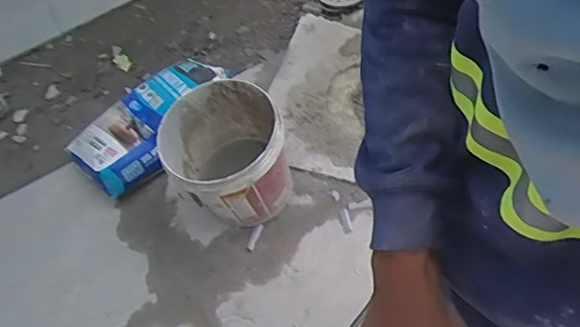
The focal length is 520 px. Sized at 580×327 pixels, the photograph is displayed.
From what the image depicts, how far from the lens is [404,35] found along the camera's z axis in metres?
0.371

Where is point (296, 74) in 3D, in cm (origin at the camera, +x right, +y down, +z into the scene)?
(2.2, -28.2, 163.2)

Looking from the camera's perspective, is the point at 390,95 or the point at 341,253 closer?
the point at 390,95

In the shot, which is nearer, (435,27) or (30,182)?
(435,27)

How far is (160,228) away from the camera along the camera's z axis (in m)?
1.412

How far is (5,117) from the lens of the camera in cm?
166.6

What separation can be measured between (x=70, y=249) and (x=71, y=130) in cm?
46.3

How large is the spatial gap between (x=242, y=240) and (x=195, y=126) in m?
0.331

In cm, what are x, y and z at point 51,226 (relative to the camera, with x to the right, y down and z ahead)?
(-64.7, 17.0, 139.9)

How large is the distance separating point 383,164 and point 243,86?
944 mm

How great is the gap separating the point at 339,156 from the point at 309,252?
290mm

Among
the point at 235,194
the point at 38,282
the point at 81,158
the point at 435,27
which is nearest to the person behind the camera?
the point at 435,27

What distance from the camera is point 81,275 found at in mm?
1350

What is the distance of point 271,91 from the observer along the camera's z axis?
160.5cm

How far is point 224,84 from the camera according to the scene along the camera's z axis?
127.3cm

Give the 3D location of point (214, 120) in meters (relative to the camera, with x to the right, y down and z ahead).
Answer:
(-0.202, -0.114, 1.374)

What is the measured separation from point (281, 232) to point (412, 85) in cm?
107.4

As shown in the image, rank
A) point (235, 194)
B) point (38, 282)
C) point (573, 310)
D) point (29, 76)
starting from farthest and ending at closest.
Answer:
point (29, 76) → point (38, 282) → point (235, 194) → point (573, 310)

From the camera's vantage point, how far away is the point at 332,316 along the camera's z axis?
125.2 cm

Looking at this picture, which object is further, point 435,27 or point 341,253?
point 341,253

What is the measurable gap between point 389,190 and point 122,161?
1.161 m

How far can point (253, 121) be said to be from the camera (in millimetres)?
1411

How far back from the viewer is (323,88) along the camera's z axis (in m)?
1.608
